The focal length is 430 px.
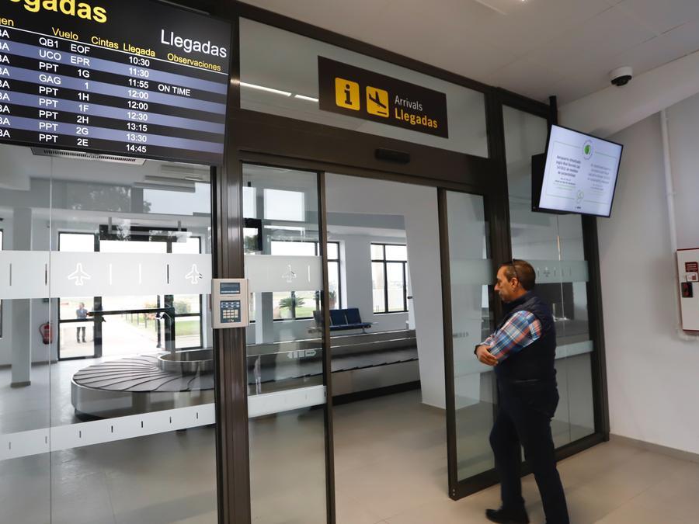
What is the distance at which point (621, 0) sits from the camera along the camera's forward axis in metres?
3.02

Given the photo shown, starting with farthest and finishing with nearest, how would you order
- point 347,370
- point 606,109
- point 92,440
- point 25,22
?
point 347,370 → point 606,109 → point 92,440 → point 25,22

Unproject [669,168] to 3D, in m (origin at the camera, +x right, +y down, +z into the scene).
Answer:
(3.01, -0.89, 4.41)

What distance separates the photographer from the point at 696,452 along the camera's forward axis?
426 centimetres

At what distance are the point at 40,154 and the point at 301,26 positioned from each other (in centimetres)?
182

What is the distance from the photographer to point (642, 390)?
182 inches

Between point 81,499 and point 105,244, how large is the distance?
1.21 m

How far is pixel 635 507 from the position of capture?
3373 mm

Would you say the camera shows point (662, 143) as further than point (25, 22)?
Yes

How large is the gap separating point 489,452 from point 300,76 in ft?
11.1

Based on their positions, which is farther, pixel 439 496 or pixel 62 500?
pixel 439 496

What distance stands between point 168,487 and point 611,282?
469cm

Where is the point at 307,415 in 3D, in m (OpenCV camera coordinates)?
(-0.27, 0.98, 2.70)

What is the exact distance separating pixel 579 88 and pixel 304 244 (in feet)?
11.0

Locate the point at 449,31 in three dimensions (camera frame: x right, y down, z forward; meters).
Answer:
(0.69, -1.63, 3.11)

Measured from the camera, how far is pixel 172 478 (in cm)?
214

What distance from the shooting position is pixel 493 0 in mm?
2787

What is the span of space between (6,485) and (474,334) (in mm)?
3339

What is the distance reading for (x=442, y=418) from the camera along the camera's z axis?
550 centimetres

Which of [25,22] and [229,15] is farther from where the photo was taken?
[229,15]

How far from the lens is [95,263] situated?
6.43 ft

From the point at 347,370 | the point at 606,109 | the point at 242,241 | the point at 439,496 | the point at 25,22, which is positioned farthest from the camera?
the point at 347,370

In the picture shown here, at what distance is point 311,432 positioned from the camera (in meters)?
2.71
